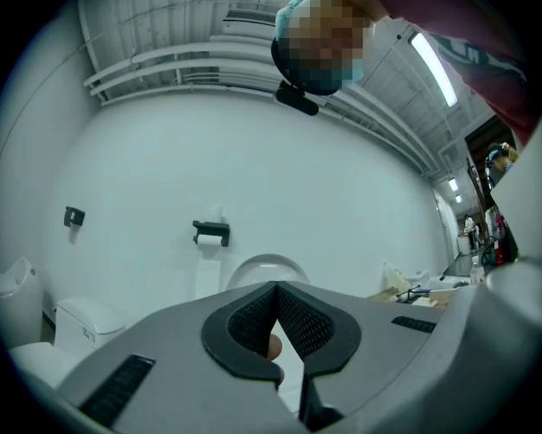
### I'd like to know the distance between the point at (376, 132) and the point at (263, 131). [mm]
1727 mm

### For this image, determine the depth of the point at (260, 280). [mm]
451 mm

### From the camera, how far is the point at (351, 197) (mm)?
958 mm

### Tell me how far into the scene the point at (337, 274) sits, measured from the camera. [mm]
721 mm

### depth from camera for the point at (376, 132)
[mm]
1381 mm

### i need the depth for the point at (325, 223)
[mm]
812 mm

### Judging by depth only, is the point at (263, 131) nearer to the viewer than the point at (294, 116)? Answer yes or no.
yes

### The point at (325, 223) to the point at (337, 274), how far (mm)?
329 mm

